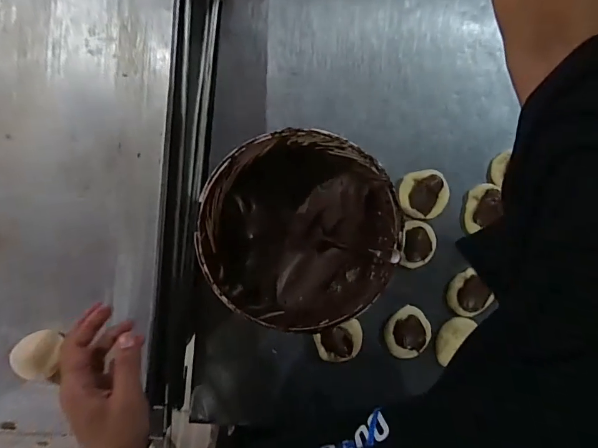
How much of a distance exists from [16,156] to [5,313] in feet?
0.63

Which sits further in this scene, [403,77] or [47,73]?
[403,77]

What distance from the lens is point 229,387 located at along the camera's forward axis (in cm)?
59.7

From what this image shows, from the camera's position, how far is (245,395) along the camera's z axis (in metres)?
0.60

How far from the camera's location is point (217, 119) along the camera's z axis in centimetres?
58.2

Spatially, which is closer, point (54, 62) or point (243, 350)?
point (54, 62)

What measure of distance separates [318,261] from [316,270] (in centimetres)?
1.2

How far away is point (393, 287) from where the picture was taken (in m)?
0.59

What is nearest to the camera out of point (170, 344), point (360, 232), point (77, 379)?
point (77, 379)

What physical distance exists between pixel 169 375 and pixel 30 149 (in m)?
0.33

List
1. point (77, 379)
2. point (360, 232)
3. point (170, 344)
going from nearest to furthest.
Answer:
point (77, 379), point (360, 232), point (170, 344)

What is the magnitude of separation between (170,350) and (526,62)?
0.53 metres

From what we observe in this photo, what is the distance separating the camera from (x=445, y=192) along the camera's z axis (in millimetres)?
581

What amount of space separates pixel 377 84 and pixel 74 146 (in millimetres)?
416

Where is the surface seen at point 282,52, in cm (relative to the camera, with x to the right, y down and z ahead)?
(-2.2, -25.3, 57.2)

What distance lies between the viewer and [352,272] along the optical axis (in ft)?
1.56

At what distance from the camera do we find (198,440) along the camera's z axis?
1.49 metres

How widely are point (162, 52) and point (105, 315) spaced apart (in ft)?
1.03

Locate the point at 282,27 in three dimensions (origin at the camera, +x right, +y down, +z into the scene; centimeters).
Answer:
(-2.2, -28.9, 57.0)

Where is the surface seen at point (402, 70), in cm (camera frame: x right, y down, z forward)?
(16.0, -23.7, 58.2)

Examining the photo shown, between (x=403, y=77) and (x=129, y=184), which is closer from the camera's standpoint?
(x=129, y=184)

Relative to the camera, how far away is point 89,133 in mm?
485

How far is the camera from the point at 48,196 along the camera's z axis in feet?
1.61
